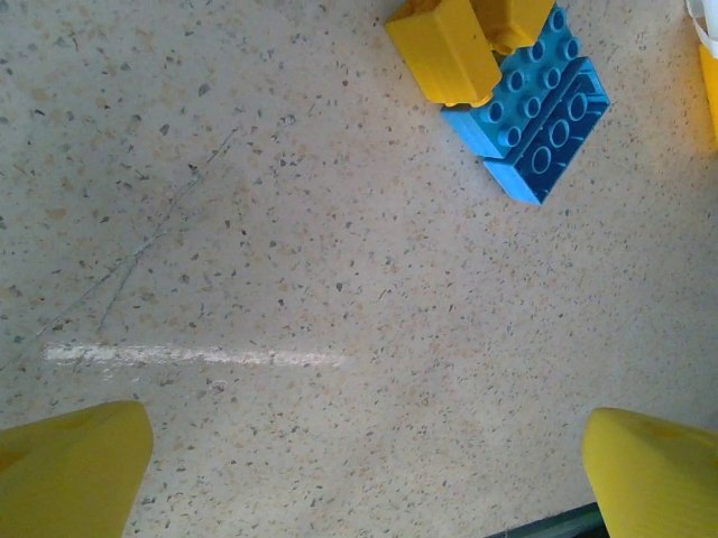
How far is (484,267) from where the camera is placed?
243 millimetres

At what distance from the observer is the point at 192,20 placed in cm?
13.9

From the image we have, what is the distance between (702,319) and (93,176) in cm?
51.4

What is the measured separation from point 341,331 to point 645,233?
0.824 feet

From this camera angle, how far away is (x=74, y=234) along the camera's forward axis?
14.1cm

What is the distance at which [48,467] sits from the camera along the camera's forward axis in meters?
0.065

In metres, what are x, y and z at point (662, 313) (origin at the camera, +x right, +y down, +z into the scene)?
(0.262, 0.039, 0.373)

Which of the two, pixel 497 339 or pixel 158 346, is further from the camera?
pixel 497 339

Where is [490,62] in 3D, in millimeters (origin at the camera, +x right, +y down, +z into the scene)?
(50, -78, 163)

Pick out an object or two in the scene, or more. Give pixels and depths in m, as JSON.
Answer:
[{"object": "blue brick", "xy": [540, 120], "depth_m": 0.197}]

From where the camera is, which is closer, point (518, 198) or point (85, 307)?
point (85, 307)

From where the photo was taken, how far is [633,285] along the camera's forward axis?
1.092 ft

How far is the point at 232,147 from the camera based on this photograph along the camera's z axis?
15.7 centimetres

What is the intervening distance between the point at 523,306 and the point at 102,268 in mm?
228

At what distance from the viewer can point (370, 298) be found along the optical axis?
0.210 m

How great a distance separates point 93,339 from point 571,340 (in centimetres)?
29.6

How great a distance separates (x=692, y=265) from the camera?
1.225ft

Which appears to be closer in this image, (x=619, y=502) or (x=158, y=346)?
(x=619, y=502)
